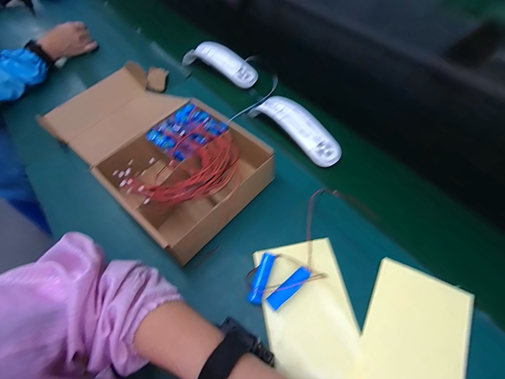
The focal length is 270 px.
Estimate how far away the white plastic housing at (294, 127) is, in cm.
49.8
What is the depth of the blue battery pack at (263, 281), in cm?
35.7
